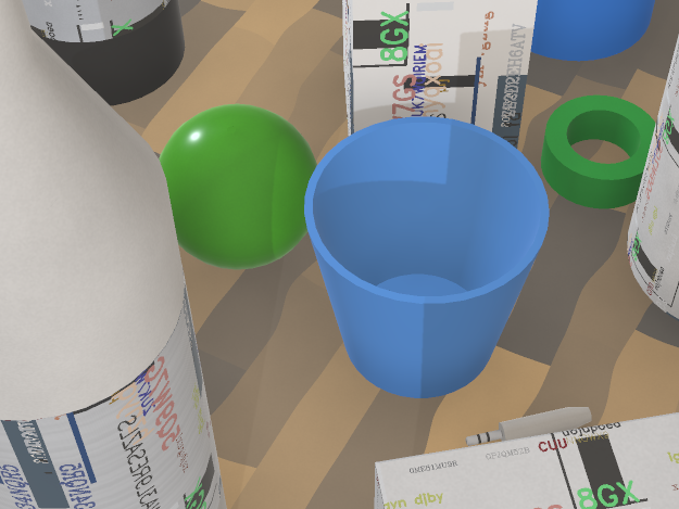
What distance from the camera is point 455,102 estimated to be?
491 millimetres

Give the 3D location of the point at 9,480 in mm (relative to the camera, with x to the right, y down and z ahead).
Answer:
(-88, 61, 348)

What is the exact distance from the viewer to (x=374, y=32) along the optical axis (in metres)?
0.46

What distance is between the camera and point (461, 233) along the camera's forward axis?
0.51 m

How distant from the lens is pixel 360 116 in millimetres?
494

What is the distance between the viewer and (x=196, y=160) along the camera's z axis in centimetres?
49.3

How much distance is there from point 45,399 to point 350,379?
0.20 meters

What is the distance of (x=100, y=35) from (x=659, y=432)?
0.36 m

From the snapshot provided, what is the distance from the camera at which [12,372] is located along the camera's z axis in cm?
30.4

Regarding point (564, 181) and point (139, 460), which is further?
point (564, 181)

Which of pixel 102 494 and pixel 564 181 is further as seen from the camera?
pixel 564 181

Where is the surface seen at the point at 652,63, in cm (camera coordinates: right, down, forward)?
(14.9, -9.1, 61.1)

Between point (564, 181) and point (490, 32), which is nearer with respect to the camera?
point (490, 32)

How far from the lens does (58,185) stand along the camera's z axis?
0.28 m

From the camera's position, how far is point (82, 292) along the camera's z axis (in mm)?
295

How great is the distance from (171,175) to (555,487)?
266mm

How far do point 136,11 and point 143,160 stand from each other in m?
0.27
